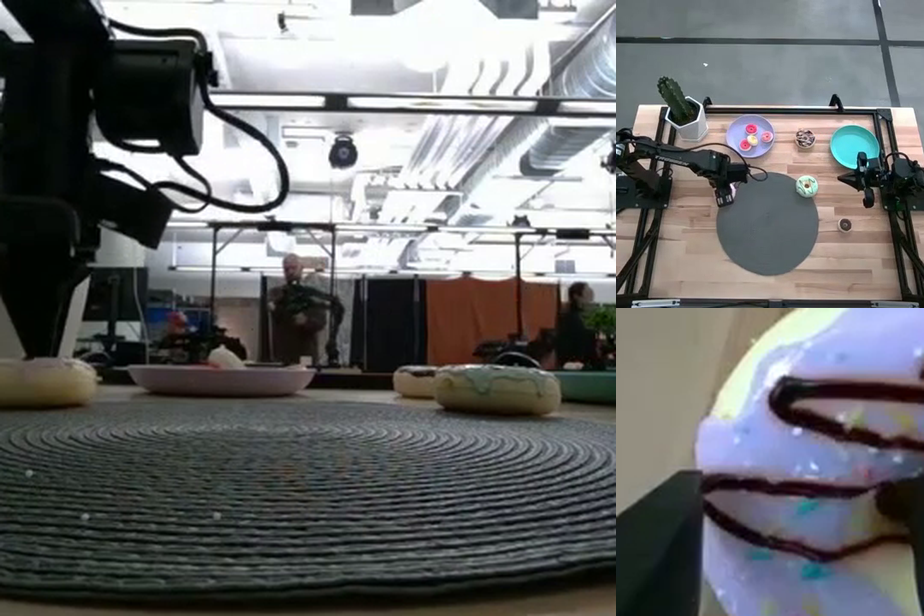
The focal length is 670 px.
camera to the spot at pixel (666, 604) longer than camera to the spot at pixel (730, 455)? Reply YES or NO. NO.
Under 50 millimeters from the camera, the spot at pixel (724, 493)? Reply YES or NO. NO.
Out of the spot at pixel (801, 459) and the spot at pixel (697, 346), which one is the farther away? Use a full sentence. Of the spot at pixel (801, 459) and the spot at pixel (697, 346), the one with the larger depth is the spot at pixel (697, 346).
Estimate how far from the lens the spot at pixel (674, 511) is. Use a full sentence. The range from the camera to the spot at pixel (674, 511) is 89 millimeters.
